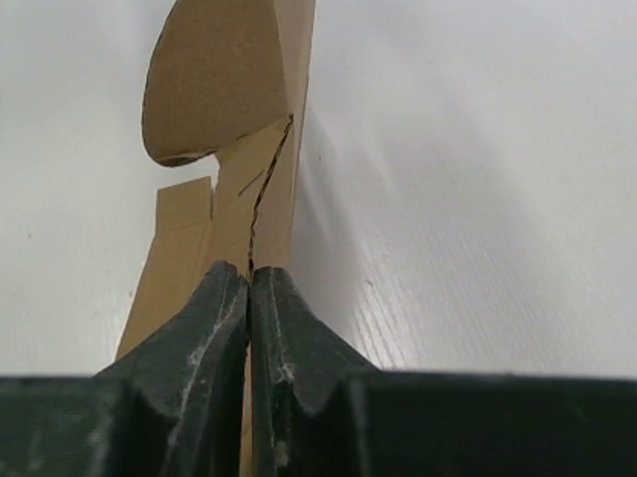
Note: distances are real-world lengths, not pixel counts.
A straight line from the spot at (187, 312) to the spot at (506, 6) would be 0.48 m long.
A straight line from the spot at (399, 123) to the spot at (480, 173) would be 0.07 m long.
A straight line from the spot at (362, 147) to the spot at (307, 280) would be 0.11 m long.
